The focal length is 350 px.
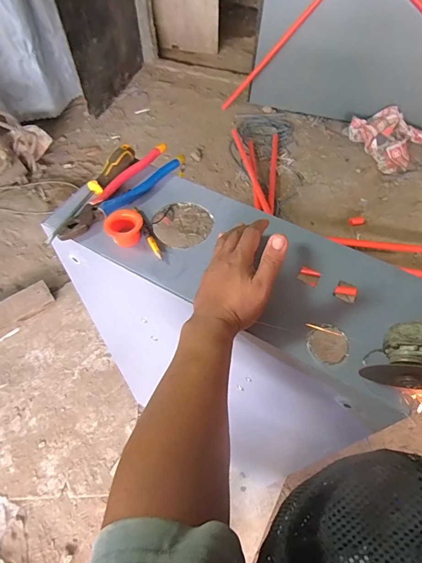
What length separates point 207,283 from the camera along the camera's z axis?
0.427 meters

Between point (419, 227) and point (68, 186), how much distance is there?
6.716 feet

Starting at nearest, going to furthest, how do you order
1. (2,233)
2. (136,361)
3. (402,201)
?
1. (136,361)
2. (2,233)
3. (402,201)

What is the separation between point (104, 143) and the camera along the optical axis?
2.415m

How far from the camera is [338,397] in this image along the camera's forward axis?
1.461ft

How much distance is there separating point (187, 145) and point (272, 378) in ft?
7.090

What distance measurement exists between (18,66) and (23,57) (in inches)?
2.34

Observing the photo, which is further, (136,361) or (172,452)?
(136,361)

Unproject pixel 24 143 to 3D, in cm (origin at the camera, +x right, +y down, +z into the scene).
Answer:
(-111.0, -81.8, 209.7)

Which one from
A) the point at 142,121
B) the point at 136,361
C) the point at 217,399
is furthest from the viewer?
the point at 142,121

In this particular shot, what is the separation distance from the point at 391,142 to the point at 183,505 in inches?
104.25

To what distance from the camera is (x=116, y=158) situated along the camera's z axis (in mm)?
578

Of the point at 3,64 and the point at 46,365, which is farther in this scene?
the point at 3,64

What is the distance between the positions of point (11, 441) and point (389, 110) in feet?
9.198

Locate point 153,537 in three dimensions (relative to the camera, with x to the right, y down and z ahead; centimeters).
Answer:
(-3.5, 15.4, 21.2)

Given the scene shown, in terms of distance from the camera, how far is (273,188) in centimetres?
213.0

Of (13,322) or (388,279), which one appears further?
(13,322)

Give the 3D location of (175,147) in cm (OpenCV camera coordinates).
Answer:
(-23.6, -88.2, 231.4)

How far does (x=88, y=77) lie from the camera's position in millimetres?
2318

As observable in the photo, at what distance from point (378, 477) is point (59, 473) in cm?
130.2

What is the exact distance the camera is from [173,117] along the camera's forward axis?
7.984ft

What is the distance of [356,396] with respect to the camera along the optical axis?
1.393 feet

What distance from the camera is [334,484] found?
24.1 cm
